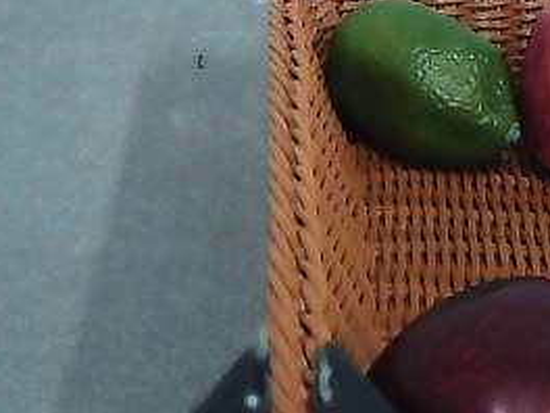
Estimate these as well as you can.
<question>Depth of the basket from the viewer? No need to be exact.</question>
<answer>34 cm</answer>
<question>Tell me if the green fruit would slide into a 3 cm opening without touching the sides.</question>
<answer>No</answer>
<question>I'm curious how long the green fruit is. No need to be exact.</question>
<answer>8 cm</answer>
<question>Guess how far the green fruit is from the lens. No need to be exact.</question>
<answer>35 cm</answer>
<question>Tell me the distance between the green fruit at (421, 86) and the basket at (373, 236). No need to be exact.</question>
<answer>6 cm</answer>
